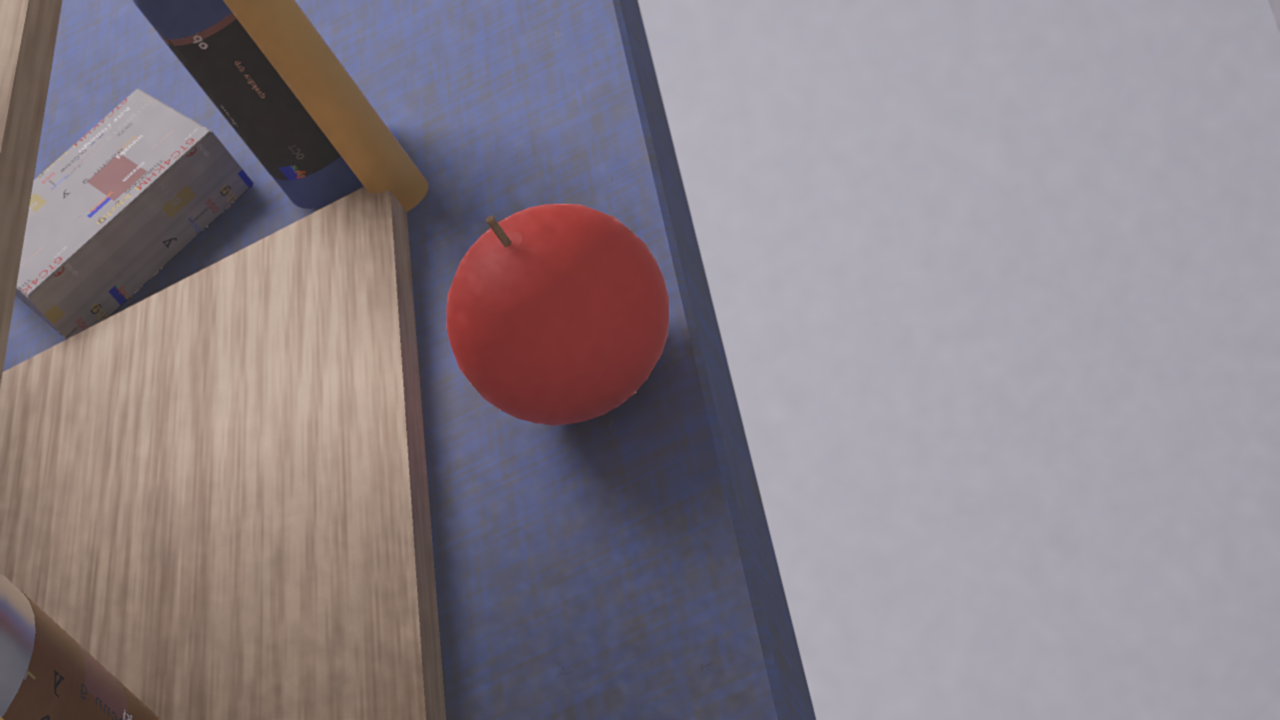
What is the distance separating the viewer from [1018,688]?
1619mm

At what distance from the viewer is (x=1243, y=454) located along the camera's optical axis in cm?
166.9

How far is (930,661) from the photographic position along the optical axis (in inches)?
65.98

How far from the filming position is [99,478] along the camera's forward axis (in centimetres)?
69.1

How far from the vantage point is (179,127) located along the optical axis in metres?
0.79

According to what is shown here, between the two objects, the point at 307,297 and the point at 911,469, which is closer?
the point at 307,297

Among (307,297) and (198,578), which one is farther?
(307,297)

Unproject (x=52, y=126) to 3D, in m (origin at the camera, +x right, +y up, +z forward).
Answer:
(-0.257, 0.102, 0.916)

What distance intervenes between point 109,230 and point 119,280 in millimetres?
20

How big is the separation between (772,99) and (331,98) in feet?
5.34

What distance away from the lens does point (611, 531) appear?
0.58m

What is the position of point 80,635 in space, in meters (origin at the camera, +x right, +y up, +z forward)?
(-0.170, -0.084, 0.637)

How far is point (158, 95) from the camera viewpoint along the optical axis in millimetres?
888

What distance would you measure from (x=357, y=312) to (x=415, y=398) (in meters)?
0.05

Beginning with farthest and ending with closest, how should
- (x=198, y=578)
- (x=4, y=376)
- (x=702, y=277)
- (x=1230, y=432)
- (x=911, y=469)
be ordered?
(x=911, y=469), (x=1230, y=432), (x=4, y=376), (x=702, y=277), (x=198, y=578)

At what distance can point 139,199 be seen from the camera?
773mm

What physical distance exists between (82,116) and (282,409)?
298 millimetres
